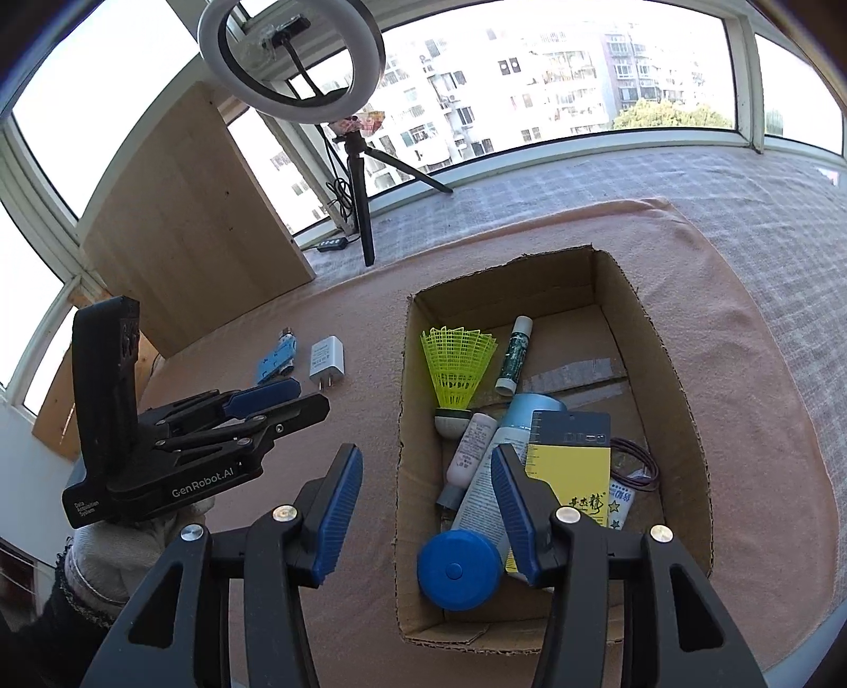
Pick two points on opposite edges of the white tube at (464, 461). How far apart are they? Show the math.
Physical span ≈ 7.4 cm
Edge pixels: (442, 508), (487, 415)
Span in pixels = √((487 - 442)² + (508 - 415)²) = 103 px
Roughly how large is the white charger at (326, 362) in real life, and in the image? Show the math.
Physical span ≈ 5.6 cm
Edge pixels: (326, 337), (326, 387)
Span in pixels = 387 - 337 = 50 px
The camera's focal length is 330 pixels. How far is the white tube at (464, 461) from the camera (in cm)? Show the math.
Depth = focal length · physical span / span in pixels = 330 · 7.4 / 103 = 23.7 cm
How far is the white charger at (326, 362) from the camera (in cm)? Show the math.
Depth = focal length · physical span / span in pixels = 330 · 5.6 / 50 = 37.0 cm
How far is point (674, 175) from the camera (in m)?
0.327
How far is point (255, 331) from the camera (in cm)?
50.0
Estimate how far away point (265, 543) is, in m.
0.063
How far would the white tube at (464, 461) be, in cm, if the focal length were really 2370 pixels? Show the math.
Depth = focal length · physical span / span in pixels = 2370 · 7.4 / 103 = 170.3 cm
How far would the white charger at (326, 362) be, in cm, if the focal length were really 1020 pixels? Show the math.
Depth = focal length · physical span / span in pixels = 1020 · 5.6 / 50 = 114.2 cm
